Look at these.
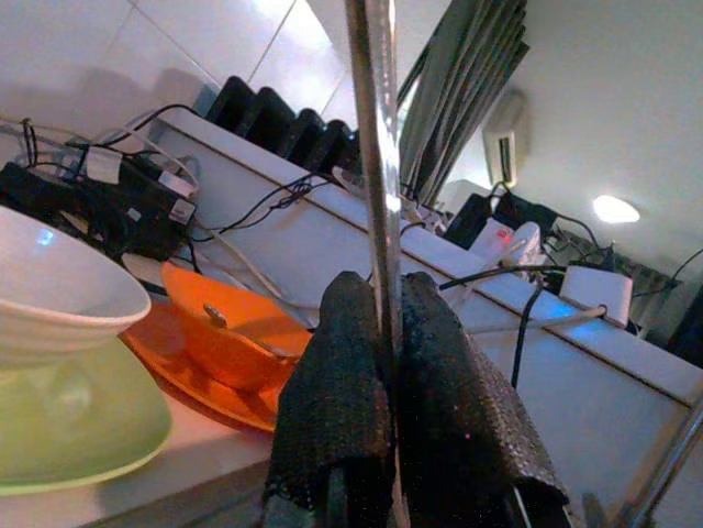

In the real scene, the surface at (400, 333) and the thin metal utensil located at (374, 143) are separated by 3.0 centimetres, point to point.
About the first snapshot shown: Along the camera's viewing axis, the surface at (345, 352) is 6.6 centimetres out.
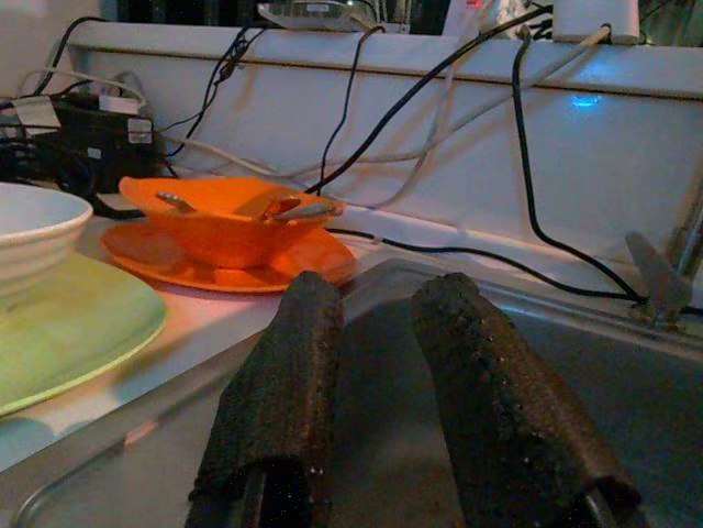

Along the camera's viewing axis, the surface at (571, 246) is 41.4 centimetres out.
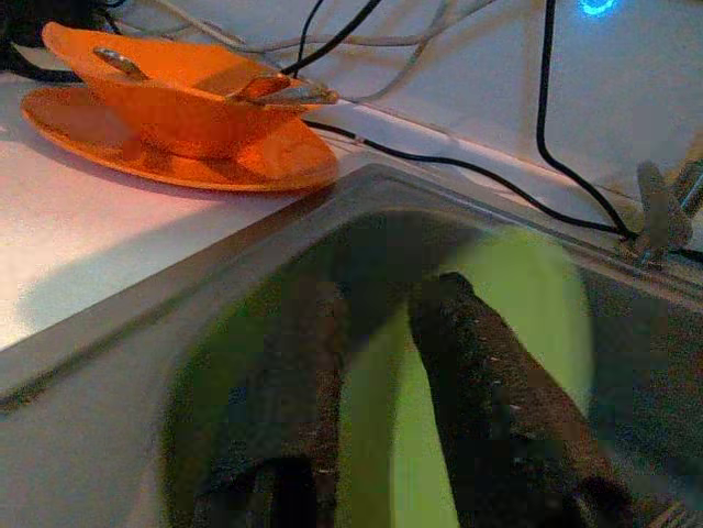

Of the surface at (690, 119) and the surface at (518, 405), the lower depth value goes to the surface at (518, 405).
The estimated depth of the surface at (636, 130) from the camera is 38.0 centimetres.
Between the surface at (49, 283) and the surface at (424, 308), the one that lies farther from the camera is the surface at (49, 283).
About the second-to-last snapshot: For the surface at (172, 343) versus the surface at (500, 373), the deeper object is the surface at (172, 343).
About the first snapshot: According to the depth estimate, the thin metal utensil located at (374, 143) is 5.8 centimetres from the camera.
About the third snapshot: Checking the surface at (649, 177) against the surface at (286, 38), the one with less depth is the surface at (649, 177).
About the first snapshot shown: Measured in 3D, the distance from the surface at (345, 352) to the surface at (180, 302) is 32.6 centimetres.
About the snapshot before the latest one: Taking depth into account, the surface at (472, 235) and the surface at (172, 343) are 34.2 centimetres apart.
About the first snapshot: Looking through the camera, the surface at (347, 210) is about 60.7 centimetres away.
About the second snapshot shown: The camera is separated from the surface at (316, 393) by 6.4 centimetres.
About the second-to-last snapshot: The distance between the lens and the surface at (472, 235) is 48.9 centimetres.
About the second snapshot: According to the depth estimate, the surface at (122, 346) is 22.8 centimetres from the camera.
